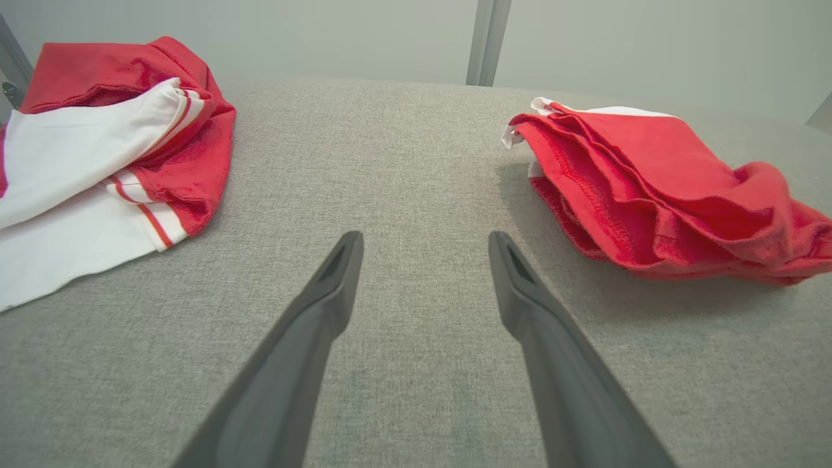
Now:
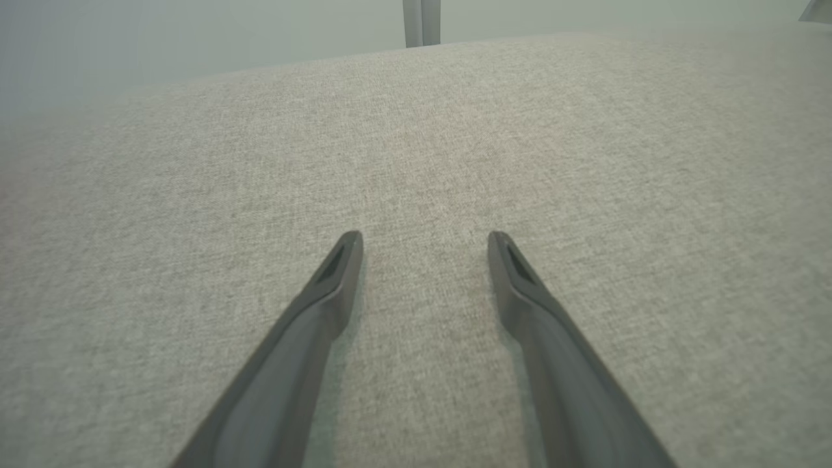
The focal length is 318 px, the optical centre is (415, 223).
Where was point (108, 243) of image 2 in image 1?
[325, 149]
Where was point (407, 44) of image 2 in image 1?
[467, 79]
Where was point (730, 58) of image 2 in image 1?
hidden
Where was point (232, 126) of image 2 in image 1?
[374, 111]
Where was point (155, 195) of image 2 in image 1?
[341, 134]
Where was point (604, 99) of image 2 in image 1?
hidden
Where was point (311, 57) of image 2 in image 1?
[392, 75]
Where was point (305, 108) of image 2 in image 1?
[413, 109]
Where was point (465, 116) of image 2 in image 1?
[501, 130]
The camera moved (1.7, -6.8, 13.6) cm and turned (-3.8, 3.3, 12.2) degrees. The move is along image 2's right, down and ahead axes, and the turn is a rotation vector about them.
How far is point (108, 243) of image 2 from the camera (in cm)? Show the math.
Same point in image 1: (325, 149)
Lens distortion: too large to triangulate
Estimated depth ≈ 11.9 cm
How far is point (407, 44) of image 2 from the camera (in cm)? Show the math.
Same point in image 1: (467, 79)
Lens distortion: small
With the camera's turn undone = (467, 79) rotated by (3.8, -3.3, -12.2) degrees = (415, 48)
Disparity in x = 415 - 407 = 8 px, too small to triangulate
Estimated depth ≈ 57.2 cm
